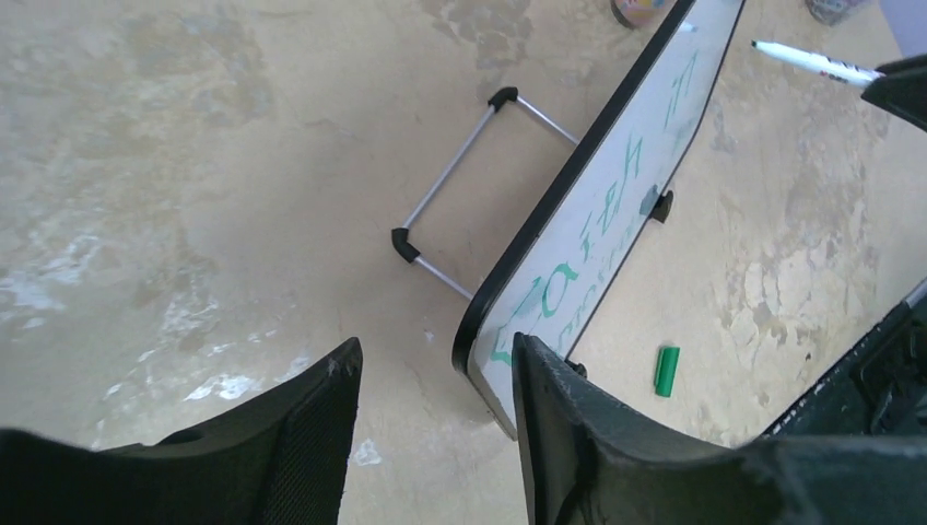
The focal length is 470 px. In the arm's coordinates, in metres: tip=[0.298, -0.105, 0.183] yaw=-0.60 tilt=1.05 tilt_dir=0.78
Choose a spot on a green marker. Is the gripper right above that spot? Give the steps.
Green marker: pixel (667, 358)
Spot straight below the gripper: (445, 346)
Error right in the picture ≈ 0.237 m
Error up in the picture ≈ -0.004 m
Picture right, in the arm's axes = (cos(yaw), sin(yaw)) = (cos(-0.60), sin(-0.60)) = (0.825, -0.565)
Picture up, in the arm's axes = (-sin(yaw), cos(yaw)) = (0.565, 0.825)
Move = error right × picture right + error up × picture up = 0.237 × (0.825, -0.565) + (-0.004) × (0.565, 0.825) = (0.193, -0.137) m
Target = tip + move = (0.298, -0.105) + (0.193, -0.137) = (0.491, -0.242) m
Distance to move = √(0.193² + (-0.137)²) = 0.237 m
Lined up (within 0.02 m)? 0.237 ≥ 0.02, so no
